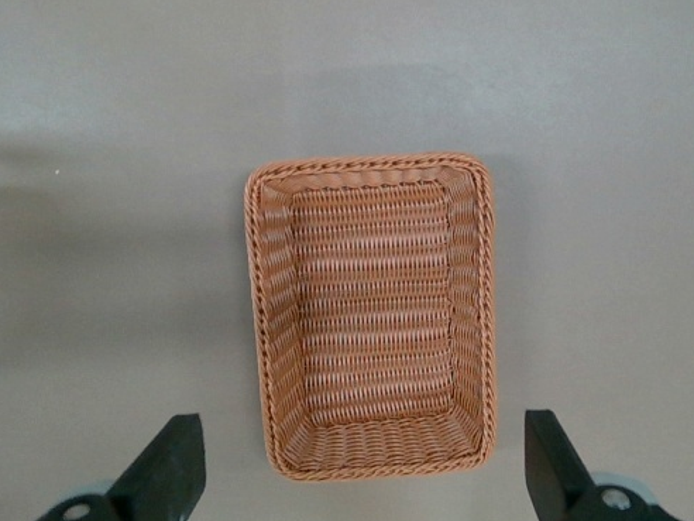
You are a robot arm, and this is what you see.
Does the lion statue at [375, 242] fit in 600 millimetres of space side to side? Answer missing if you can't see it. missing
